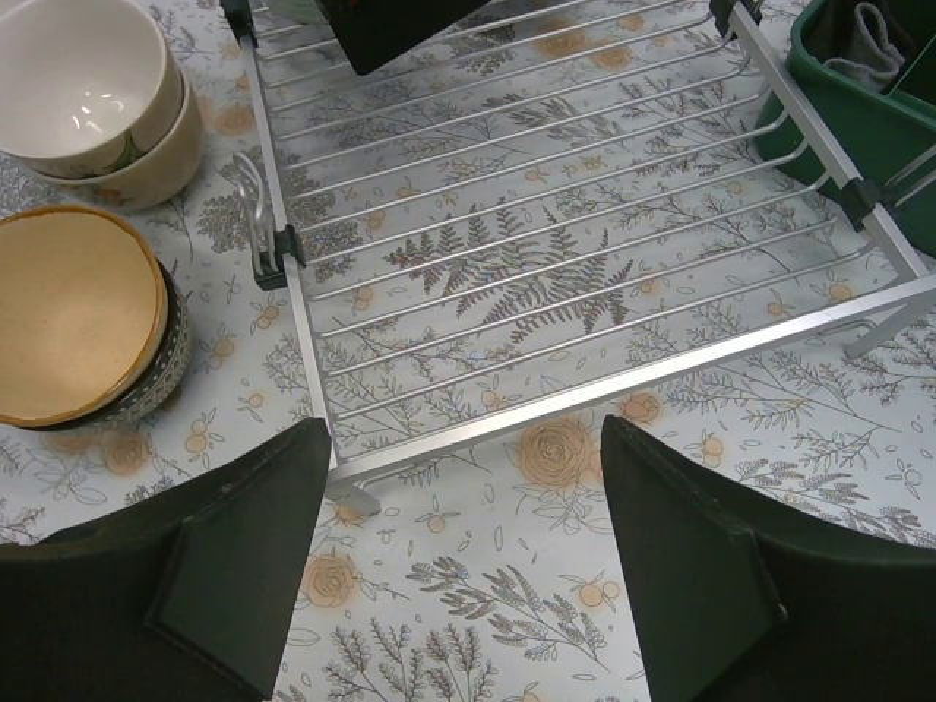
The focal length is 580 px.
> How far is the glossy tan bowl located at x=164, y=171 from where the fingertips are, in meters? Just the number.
0.314
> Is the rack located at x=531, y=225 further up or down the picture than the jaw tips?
up
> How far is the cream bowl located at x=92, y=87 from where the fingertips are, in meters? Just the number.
0.391
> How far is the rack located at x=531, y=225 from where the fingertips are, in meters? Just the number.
0.254
